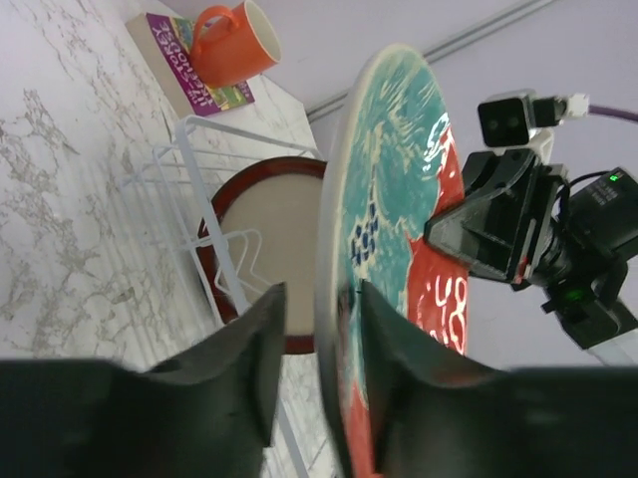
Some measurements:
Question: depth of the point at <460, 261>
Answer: 0.265 meters

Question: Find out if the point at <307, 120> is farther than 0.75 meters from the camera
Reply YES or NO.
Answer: YES

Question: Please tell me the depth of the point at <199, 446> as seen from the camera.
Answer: 0.054 meters

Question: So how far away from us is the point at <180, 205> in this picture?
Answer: 0.440 meters

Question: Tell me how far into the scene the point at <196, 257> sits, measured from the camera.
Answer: 0.407 meters

